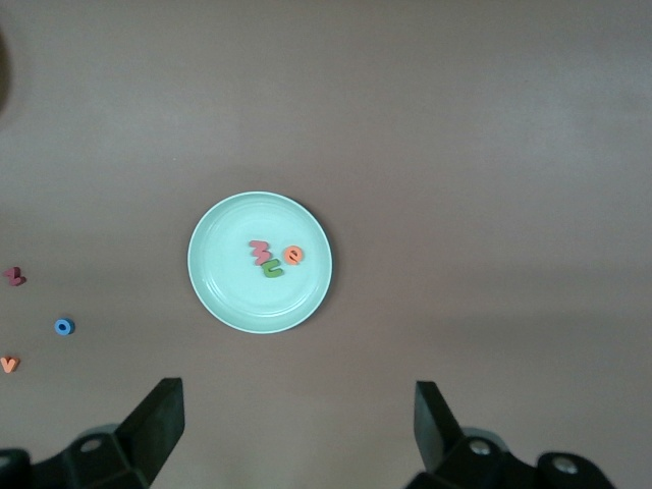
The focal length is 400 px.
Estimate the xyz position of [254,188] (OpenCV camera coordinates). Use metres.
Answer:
(-0.103, -0.079, 0.547)

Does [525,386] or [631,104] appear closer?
[631,104]

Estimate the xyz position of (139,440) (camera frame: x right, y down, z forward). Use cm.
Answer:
(-5.6, 5.7, 11.5)

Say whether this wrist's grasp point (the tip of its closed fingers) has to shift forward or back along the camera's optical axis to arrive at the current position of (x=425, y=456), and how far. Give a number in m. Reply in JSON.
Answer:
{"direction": "back", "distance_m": 0.033}

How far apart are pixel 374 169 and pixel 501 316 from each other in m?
0.275

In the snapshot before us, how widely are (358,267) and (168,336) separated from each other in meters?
0.304

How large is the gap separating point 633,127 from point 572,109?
83mm

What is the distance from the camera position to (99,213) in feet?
1.856

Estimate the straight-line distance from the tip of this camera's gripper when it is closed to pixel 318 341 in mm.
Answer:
423

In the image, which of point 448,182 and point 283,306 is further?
point 283,306

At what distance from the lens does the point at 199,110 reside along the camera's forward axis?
533 millimetres

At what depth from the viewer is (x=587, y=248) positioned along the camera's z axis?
535mm

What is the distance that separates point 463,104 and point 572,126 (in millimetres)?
145

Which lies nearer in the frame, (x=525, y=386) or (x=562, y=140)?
(x=562, y=140)

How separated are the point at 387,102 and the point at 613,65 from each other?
0.288 m

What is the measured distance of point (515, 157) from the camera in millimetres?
521

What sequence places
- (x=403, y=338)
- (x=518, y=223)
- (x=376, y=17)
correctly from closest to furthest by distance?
(x=376, y=17)
(x=518, y=223)
(x=403, y=338)

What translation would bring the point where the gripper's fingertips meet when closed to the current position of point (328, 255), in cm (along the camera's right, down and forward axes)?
(1.1, -4.7, 37.2)

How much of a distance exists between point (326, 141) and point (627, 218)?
1.373ft

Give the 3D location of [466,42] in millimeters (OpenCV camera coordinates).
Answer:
(176, -261, 501)

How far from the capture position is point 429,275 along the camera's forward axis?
21.80 inches

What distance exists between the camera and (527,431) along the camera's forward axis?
0.584 meters

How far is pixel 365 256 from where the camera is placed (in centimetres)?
55.4

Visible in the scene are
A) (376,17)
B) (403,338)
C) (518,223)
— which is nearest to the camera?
(376,17)

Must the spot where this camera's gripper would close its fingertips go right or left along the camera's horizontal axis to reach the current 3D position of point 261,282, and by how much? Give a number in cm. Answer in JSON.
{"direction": "left", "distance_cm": 8.5}

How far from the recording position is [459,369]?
0.574 meters

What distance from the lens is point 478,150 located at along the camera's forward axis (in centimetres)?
52.2
